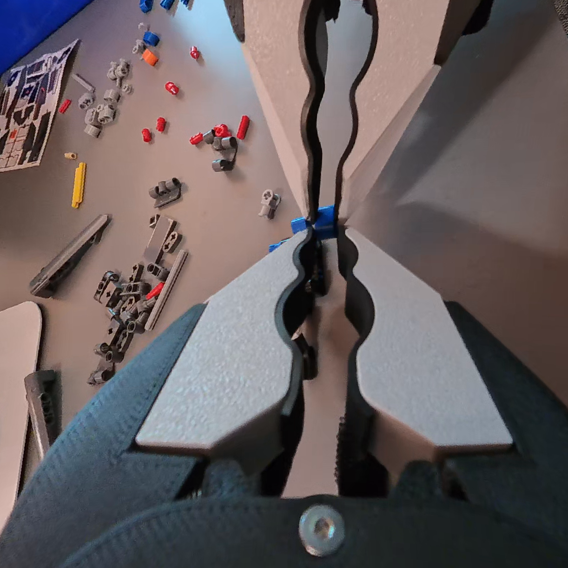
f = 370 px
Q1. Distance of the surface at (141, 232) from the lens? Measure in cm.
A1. Around 28.5 cm

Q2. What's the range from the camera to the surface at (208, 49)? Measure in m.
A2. Around 0.291 m

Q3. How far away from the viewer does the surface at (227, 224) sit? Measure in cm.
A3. Around 23.7 cm

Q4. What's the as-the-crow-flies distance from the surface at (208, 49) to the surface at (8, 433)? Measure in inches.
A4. Around 13.0 in

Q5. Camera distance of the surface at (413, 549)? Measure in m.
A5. Around 0.047 m

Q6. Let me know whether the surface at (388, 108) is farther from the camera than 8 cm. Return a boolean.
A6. True

